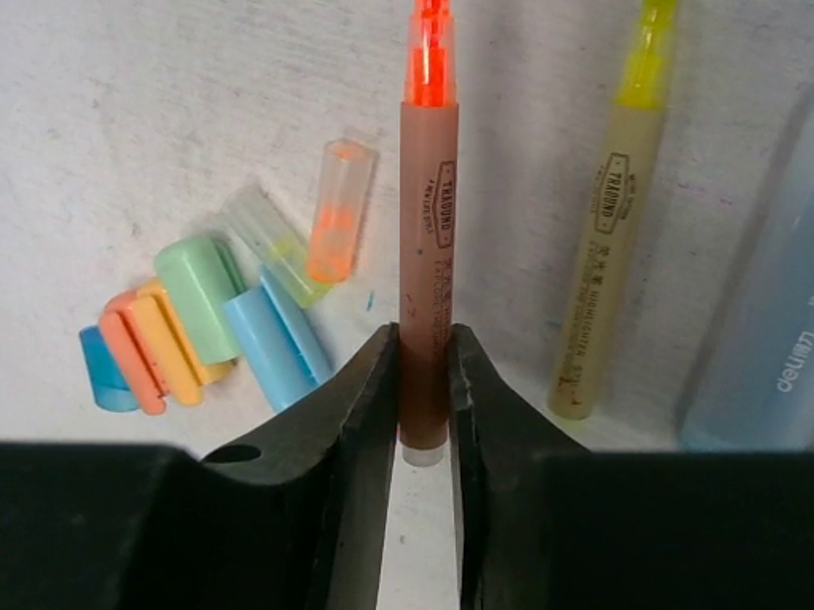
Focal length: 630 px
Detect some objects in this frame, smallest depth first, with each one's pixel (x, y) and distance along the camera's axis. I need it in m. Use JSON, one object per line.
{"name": "orange pen cap", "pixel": [348, 169], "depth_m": 0.162}
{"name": "light blue marker cap", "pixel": [287, 360], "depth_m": 0.184}
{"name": "green marker cap", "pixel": [199, 274], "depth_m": 0.191}
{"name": "yellow pen cap", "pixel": [156, 319], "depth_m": 0.207}
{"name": "light blue marker cap", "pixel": [110, 389], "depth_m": 0.245}

